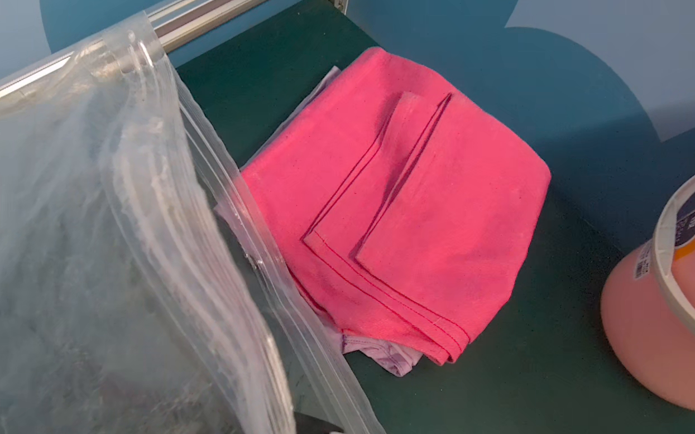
**Need depth of pixel (310, 48) from the camera.
A: 21 inches
B: 35 inches**
A

**Give me the depth of pixel (627, 149).
A: 40 inches
B: 19 inches**
B

**At what distance from the camera does pixel (449, 268) appear?
A: 28 inches
B: 8 inches
C: 15 inches**
C

**What distance is there between pixel (449, 268) and pixel (627, 149)?
A: 11 inches
B: 15 inches**
A

**Work out how far pixel (442, 368) is from the camera's viewpoint.
A: 4 inches
B: 15 inches
C: 7 inches
D: 10 inches**
B

**How far would I have to move to get from pixel (257, 177) to pixel (95, 7) in a straight line?
A: 80 inches
B: 9 inches
C: 19 inches
D: 39 inches**
B

**Find out if pixel (478, 433) is farther than 9 inches from the camera
A: No
B: Yes**
B

**the depth at pixel (257, 177)?
A: 15 inches
B: 25 inches**
A

